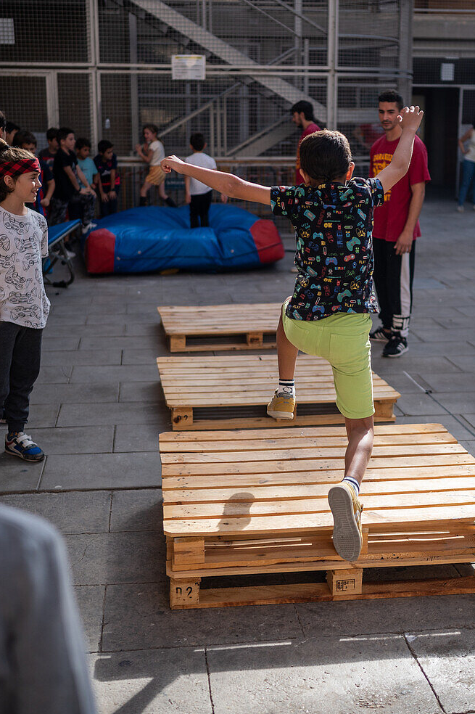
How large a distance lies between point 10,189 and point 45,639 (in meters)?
3.56

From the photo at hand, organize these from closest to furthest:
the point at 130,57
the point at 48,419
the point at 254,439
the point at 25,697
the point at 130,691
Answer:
the point at 25,697
the point at 130,691
the point at 254,439
the point at 48,419
the point at 130,57

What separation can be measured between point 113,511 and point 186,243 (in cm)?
699

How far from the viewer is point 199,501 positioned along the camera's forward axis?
138 inches

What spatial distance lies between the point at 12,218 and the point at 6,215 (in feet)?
0.12

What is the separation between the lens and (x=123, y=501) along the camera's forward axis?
423cm

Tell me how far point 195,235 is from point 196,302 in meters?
1.86

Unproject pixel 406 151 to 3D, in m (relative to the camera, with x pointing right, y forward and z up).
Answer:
(0.78, 3.72, 0.94)

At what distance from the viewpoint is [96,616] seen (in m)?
3.21

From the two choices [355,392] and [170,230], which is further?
[170,230]

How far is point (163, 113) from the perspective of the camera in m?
13.8

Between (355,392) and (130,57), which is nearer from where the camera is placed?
(355,392)

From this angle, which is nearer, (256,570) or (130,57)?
(256,570)

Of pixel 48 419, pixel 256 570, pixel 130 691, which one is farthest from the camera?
pixel 48 419

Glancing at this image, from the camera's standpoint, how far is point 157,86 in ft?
44.3

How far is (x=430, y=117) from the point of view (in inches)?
910

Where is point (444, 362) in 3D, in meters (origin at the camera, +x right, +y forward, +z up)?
(1.75, 6.88, -0.05)

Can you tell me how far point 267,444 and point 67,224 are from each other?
605 centimetres

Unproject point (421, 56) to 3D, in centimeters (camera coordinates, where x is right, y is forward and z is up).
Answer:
(432, 1908, 704)

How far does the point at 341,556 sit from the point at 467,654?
576mm

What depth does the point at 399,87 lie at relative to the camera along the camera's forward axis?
564 inches

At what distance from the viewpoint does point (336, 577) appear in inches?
131

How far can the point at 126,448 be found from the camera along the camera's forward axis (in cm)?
498
